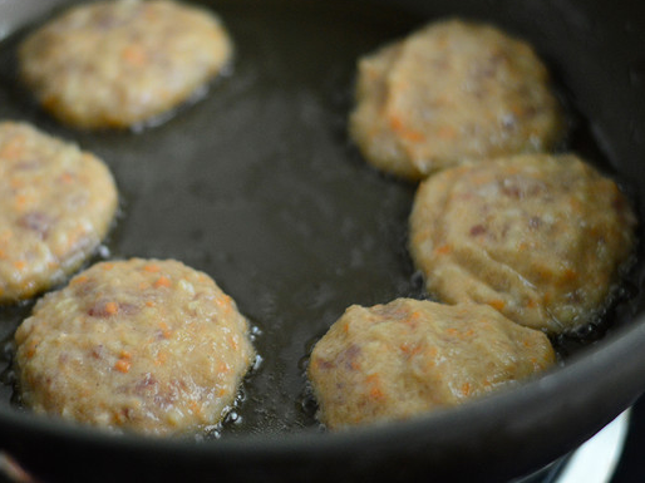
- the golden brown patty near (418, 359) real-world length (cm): 6.5
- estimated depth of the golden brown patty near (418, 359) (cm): 35.9
